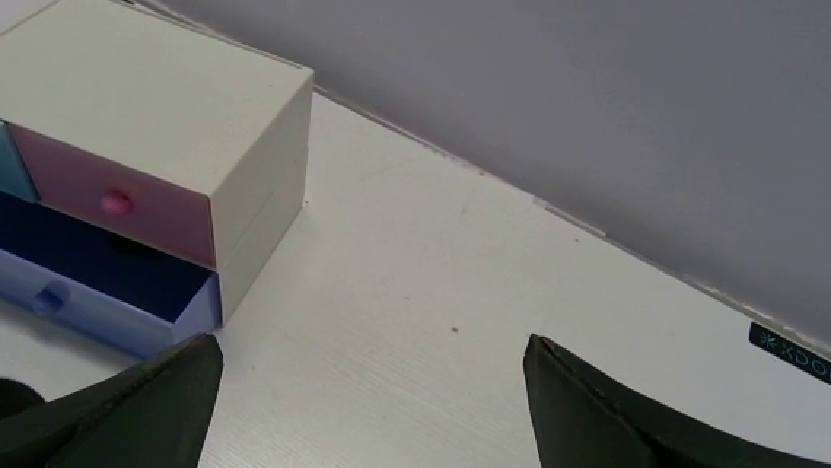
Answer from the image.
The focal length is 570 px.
For alignment with the pink drawer at x=82, y=184, would you move the gripper left or right?
Left.
How far should the end effector advance along its axis to be level with the pink drawer at x=82, y=184? A rough figure will do. Write numbers in words.
Twenty-three centimetres.
